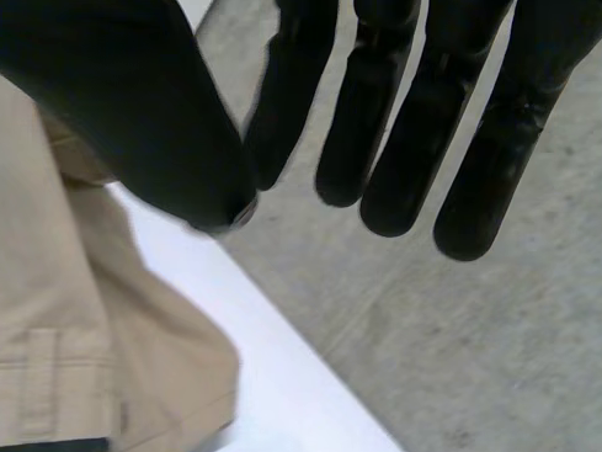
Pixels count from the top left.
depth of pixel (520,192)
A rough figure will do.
About 59cm
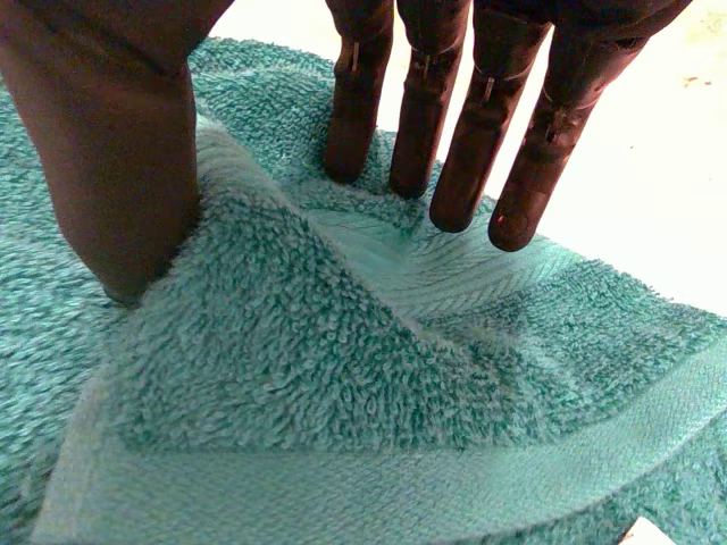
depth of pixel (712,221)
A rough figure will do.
About 43cm
